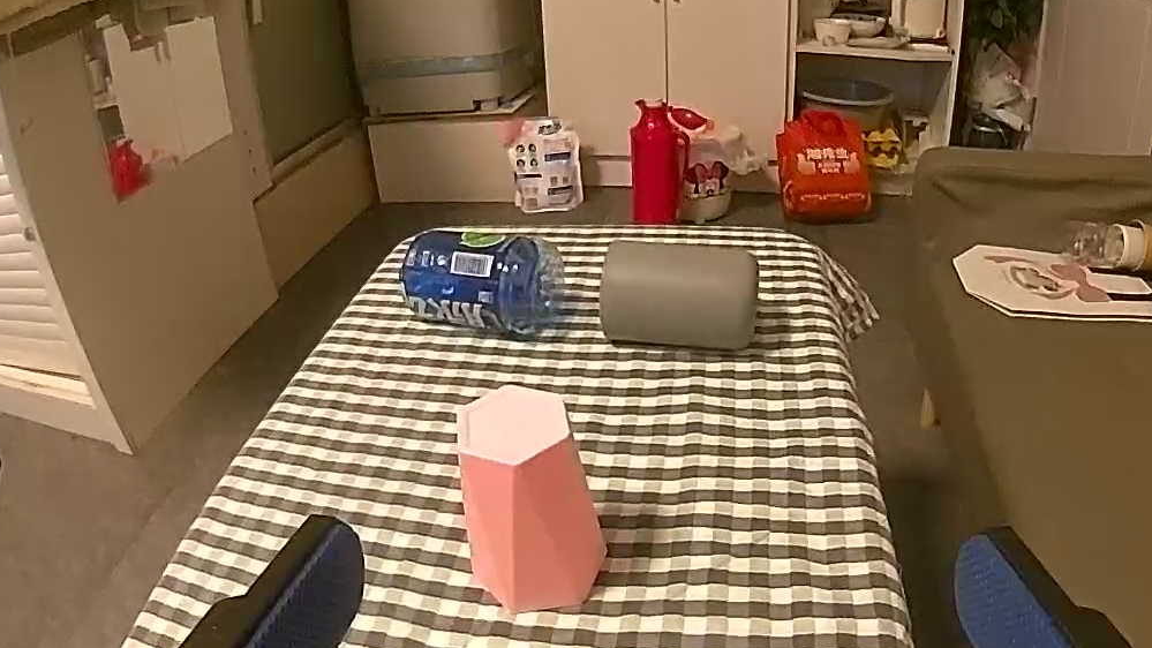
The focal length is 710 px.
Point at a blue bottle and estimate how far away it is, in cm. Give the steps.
Pixel: (481, 280)
Opposite edges: (477, 328), (486, 232)
Size in pixels = sqrt((486 - 477)**2 + (328 - 232)**2) = 96 px
Physical size ~ 7.0 cm
Distance from the camera = focal length * physical size / size in pixels = 710 * 7.0 / 96 = 51.8 cm
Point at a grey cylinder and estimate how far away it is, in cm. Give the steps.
Pixel: (661, 291)
Opposite edges: (601, 290), (756, 299)
Size in pixels = sqrt((756 - 601)**2 + (299 - 290)**2) = 155 px
Physical size ~ 10.2 cm
Distance from the camera = focal length * physical size / size in pixels = 710 * 10.2 / 155 = 46.7 cm
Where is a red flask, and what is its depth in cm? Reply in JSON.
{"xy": [654, 135], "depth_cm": 164.7}
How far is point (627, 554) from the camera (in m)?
0.350
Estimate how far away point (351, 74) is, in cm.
193.7
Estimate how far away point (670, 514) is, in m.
0.370
